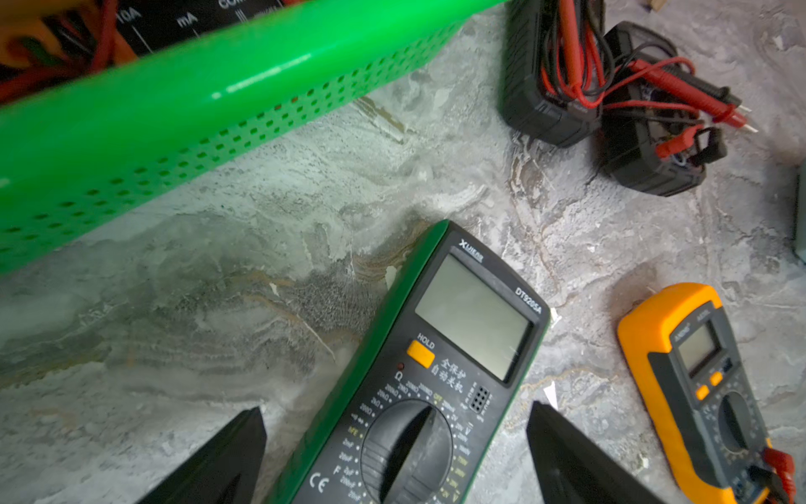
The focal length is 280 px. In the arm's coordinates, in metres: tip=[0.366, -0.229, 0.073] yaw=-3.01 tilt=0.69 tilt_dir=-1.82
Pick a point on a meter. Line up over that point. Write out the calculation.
Meter: pixel (396, 442)
Going straight down, the gripper lands at: (373, 389)
Error right in the picture ≈ 0.010 m
Error up in the picture ≈ -0.022 m
Picture right, in the arm's axes = (cos(yaw), sin(yaw)) = (cos(-3.01), sin(-3.01)) = (-0.991, -0.131)
Picture up, in the arm's axes = (-sin(yaw), cos(yaw)) = (0.131, -0.991)
Move = error right × picture right + error up × picture up = 0.010 × (-0.991, -0.131) + (-0.022) × (0.131, -0.991) = (-0.013, 0.020) m
Target = tip + move = (0.366, -0.229) + (-0.013, 0.020) = (0.353, -0.209) m
Length of the move = √((-0.013)² + 0.020²) = 0.024 m
Lined up before moving (within 0.02 m)? 0.024 ≥ 0.02, so no
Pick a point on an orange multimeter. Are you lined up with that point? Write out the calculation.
Orange multimeter: pixel (676, 333)
Going straight down, the gripper lands at: (373, 389)
Error right in the picture ≈ 0.195 m
Error up in the picture ≈ 0.019 m
Picture right, in the arm's axes = (cos(yaw), sin(yaw)) = (cos(-3.01), sin(-3.01)) = (-0.991, -0.131)
Picture up, in the arm's axes = (-sin(yaw), cos(yaw)) = (0.131, -0.991)
Move = error right × picture right + error up × picture up = 0.195 × (-0.991, -0.131) + 0.019 × (0.131, -0.991) = (-0.191, -0.044) m
Target = tip + move = (0.366, -0.229) + (-0.191, -0.044) = (0.175, -0.273) m
Length of the move = √((-0.191)² + (-0.044)²) = 0.196 m
Lined up (within 0.02 m)? 0.196 ≥ 0.02, so no
